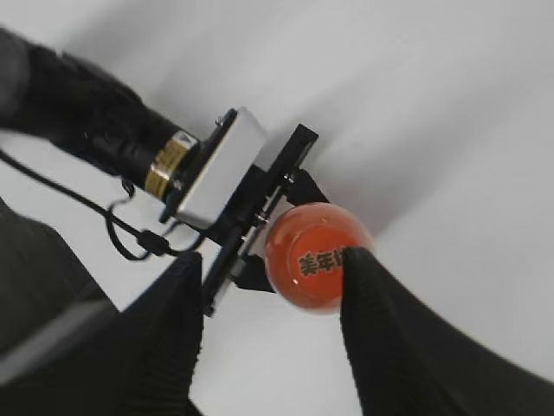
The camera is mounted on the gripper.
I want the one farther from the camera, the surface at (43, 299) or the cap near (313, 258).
the surface at (43, 299)
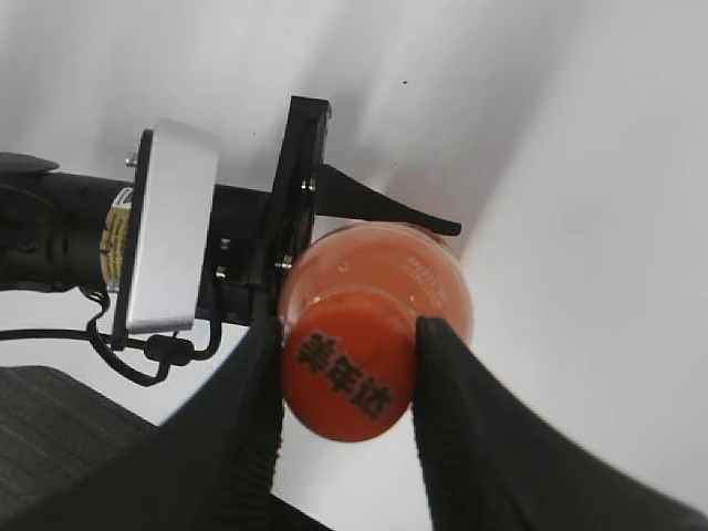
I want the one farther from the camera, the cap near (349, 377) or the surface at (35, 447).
the surface at (35, 447)
